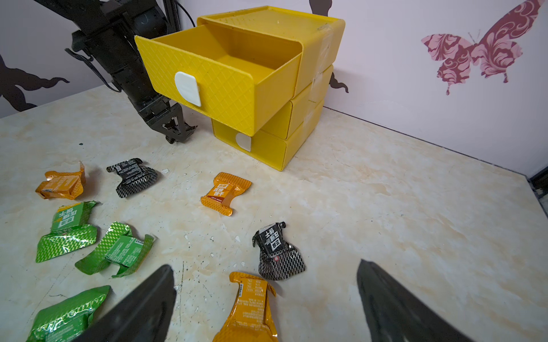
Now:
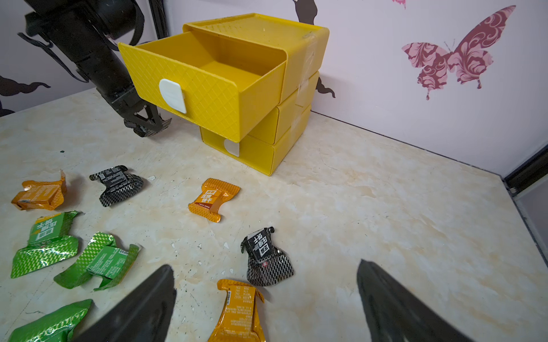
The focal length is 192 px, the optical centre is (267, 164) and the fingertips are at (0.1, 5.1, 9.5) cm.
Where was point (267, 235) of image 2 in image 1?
[279, 230]
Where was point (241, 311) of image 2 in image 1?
[252, 303]
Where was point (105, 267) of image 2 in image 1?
[122, 255]
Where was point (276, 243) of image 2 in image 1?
[287, 238]
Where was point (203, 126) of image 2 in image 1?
[217, 119]
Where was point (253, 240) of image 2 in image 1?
[265, 234]
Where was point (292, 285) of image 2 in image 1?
[304, 281]
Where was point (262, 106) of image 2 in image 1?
[276, 99]
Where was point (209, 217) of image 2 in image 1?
[221, 210]
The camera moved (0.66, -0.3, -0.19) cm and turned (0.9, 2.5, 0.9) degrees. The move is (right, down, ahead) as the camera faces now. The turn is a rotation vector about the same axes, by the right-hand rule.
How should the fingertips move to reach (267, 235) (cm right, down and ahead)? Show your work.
In image 1: (279, 230)
Lens distortion: small
Corrected for the turn = (279, 230) rotated by (-0.9, -2.5, -0.9) degrees = (272, 233)
Parallax in x = 272 - 267 = 5 px, too small to triangulate
Estimated depth ≈ 29.4 cm
Right of the camera ≈ 0.0 cm
Down from the camera ≈ 10.2 cm
From the fingertips = (right, down, depth) - fingertips = (0.0, 10.2, 29.4) - (0.1, 5.1, 9.5) = (-0.1, 5.1, 19.9) cm
Between the fingers? no
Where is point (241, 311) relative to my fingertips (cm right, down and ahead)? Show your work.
In image 1: (252, 303)
Lens distortion: small
Corrected for the turn = (252, 303) rotated by (-0.9, -2.5, -0.9) degrees = (246, 309)
Parallax in x = 246 - 241 = 5 px, too small to triangulate
Estimated depth ≈ 22.7 cm
Right of the camera ≈ -3.1 cm
Down from the camera ≈ 16.2 cm
From the fingertips = (right, down, depth) - fingertips = (-3.1, 16.2, 22.7) - (0.1, 5.1, 9.5) = (-3.2, 11.1, 13.2) cm
Between the fingers? no
